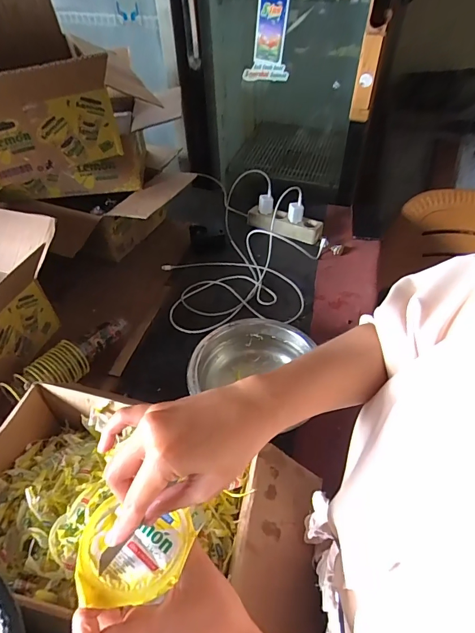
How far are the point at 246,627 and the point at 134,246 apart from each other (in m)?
0.876

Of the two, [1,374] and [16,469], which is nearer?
[16,469]

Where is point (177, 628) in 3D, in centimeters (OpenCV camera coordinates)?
(-3.8, 20.0, 25.0)

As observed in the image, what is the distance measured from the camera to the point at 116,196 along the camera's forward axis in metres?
0.928

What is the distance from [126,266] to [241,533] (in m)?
0.658

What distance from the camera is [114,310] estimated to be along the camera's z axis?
0.858m

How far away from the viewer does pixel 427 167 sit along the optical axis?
1576 millimetres

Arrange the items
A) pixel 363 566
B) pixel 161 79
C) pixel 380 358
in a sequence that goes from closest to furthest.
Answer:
pixel 363 566
pixel 380 358
pixel 161 79

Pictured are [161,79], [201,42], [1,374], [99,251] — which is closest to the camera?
[1,374]

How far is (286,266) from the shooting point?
898 mm

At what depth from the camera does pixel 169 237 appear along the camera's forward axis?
992 millimetres

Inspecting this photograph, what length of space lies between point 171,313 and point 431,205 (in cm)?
87.1

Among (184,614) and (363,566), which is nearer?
(184,614)

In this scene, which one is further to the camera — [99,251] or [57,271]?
[99,251]

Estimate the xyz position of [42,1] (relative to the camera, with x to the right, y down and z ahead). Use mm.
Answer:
(-406, -653, 813)

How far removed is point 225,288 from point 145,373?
0.912ft

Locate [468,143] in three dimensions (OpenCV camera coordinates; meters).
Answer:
(0.877, -0.656, 1.486)

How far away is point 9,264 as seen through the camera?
0.724 meters

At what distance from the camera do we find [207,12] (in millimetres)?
1005

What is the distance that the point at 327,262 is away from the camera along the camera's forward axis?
966 millimetres

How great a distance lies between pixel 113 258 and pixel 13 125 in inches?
13.32

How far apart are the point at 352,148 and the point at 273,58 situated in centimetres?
46.2

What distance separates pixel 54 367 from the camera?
2.176ft
